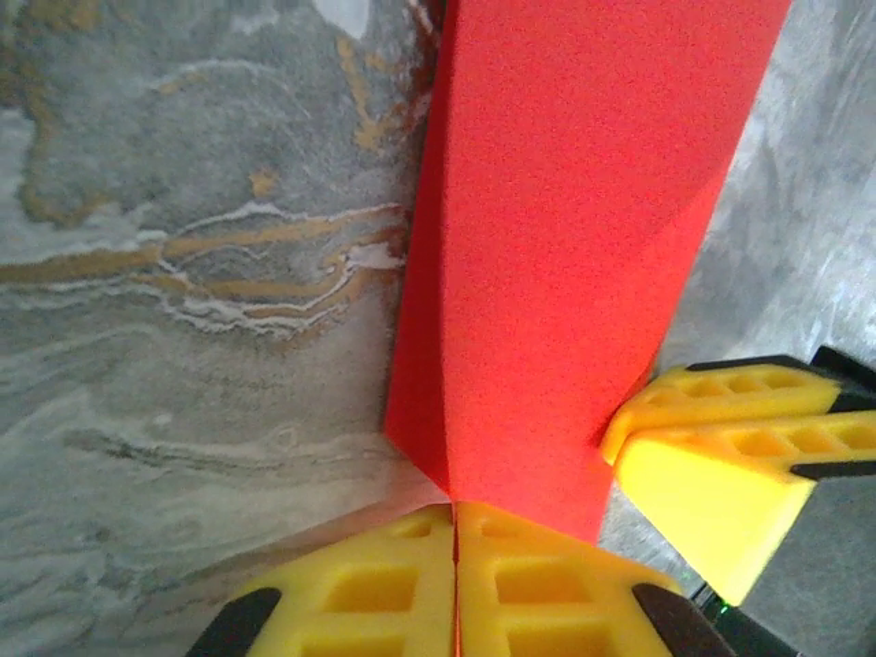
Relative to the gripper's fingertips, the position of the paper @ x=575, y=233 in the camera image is higher.
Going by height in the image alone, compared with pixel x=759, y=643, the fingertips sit higher.
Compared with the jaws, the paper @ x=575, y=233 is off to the right.
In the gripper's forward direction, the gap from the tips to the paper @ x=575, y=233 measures 3 centimetres.
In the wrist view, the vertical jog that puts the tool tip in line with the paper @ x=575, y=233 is 5 centimetres up.
